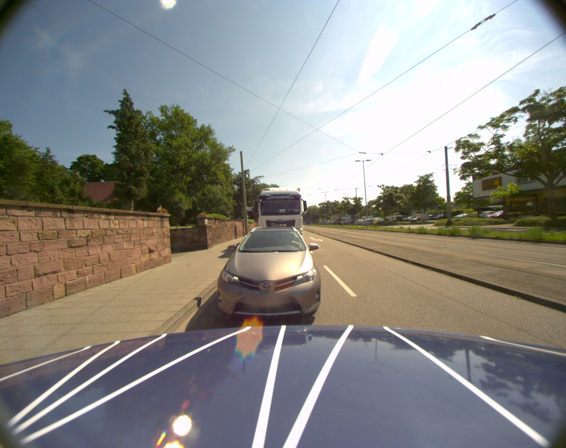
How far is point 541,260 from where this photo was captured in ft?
21.1

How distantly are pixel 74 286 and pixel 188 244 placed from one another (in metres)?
8.67

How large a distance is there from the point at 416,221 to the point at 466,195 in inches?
737

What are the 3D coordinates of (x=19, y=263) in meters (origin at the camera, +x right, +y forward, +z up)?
(-4.68, 3.51, -0.65)

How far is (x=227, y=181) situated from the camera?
1483 inches

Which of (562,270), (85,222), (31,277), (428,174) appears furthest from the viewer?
(428,174)

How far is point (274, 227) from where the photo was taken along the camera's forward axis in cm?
1060

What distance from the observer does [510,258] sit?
275 inches

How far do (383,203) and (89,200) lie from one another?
4896 centimetres

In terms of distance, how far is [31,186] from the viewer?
86.1 ft

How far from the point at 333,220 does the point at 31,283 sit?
7630cm

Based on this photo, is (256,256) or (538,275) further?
(538,275)

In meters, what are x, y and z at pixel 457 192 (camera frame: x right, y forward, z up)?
(44.91, 51.55, 8.79)

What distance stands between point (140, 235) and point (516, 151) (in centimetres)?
2591

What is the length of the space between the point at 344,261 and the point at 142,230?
7600 mm

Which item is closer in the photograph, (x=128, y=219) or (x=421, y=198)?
(x=128, y=219)

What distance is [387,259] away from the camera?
27.8 feet

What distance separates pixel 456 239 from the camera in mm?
12483

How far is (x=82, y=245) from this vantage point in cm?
463

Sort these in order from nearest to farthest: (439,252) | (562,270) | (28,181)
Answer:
1. (562,270)
2. (439,252)
3. (28,181)

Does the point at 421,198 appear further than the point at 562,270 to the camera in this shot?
Yes

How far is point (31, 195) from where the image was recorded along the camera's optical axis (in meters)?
25.0

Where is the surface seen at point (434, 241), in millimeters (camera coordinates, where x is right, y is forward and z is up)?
(9372, 12405, -944)
